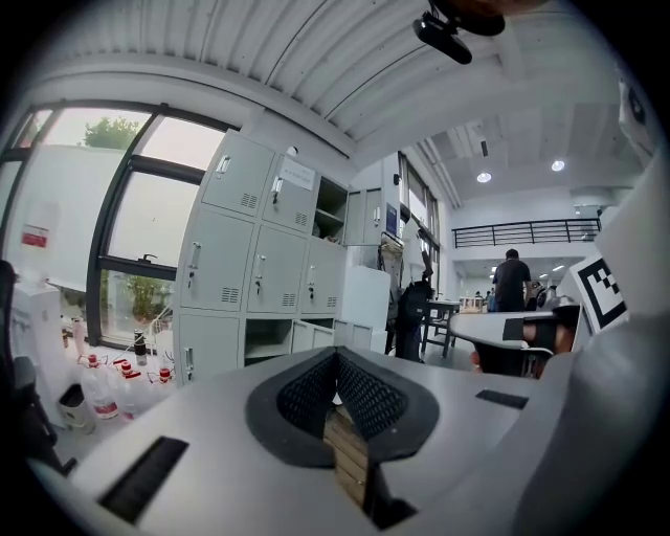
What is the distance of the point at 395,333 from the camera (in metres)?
1.782

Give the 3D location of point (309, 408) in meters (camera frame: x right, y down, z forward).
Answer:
(-0.014, 0.078, 0.071)

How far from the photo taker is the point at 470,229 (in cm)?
517.9

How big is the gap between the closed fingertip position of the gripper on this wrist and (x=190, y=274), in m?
0.719

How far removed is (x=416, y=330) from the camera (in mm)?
1588

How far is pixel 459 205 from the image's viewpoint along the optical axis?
18.174 feet

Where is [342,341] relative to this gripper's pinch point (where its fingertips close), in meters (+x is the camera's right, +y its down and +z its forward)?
(0.051, 0.405, 0.843)

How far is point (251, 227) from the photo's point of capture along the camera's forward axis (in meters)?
0.693

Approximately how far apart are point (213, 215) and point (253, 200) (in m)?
0.207

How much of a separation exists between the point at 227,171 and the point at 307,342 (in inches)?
37.22

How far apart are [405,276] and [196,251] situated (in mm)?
1673

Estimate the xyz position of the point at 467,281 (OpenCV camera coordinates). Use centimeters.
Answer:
(530.6, 44.4, 516.7)

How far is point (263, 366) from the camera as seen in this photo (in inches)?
3.10

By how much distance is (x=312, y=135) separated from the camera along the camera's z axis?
145.3 centimetres

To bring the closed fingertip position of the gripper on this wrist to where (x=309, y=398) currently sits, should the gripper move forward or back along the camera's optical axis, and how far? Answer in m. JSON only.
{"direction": "back", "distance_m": 0.037}

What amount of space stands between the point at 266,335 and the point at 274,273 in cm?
55.2

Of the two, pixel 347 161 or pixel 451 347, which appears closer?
pixel 347 161

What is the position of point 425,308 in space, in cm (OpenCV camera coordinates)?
(97.1, 40.7, 150.9)

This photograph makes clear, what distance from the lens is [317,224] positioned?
115.9cm

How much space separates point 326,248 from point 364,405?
3.034 ft

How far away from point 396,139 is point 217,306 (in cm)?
206.3

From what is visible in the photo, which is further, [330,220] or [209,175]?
[330,220]

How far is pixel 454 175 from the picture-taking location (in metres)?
4.237

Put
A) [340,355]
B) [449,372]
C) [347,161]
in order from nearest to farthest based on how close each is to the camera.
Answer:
[449,372] < [340,355] < [347,161]

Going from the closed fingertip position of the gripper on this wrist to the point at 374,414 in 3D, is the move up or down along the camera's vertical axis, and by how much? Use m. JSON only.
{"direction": "down", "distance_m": 0.021}

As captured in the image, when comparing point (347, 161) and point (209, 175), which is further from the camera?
point (347, 161)

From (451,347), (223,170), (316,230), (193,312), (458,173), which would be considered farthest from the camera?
(458,173)
